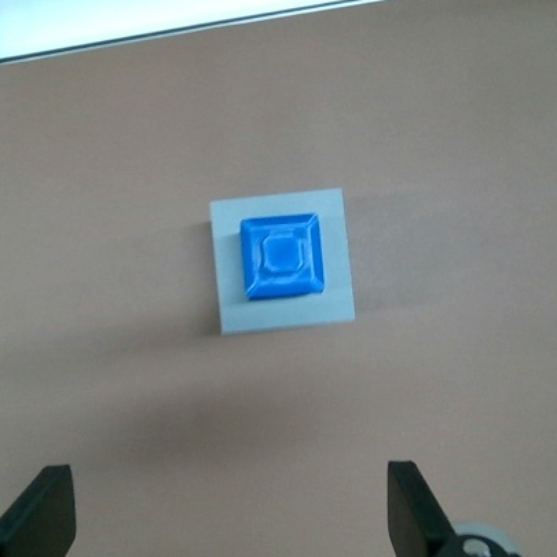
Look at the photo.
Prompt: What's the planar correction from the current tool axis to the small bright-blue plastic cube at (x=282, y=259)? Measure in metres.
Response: You'd move 0.017 metres to the right and 0.045 metres up.

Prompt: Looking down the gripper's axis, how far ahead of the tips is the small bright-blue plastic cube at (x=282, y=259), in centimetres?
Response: About 15.0 centimetres along the axis.

